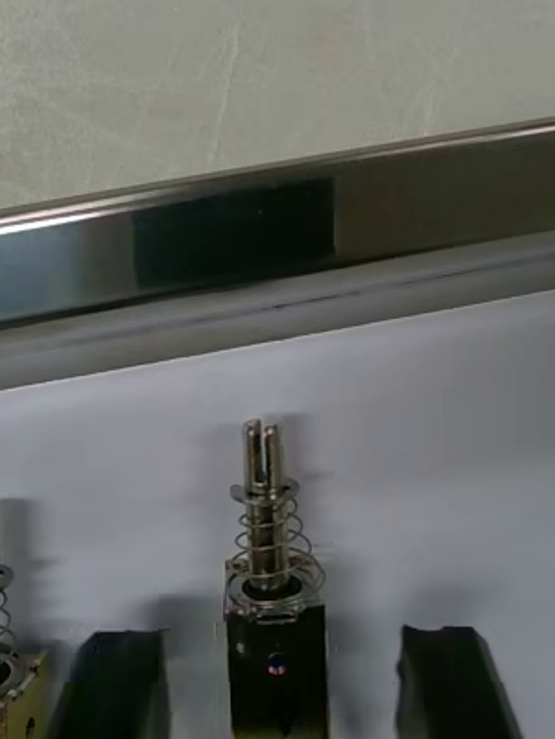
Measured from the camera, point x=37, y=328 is 7.8 cm away.
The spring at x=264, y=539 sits 10.3 cm from the camera.
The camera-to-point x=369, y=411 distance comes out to 10.9 cm.
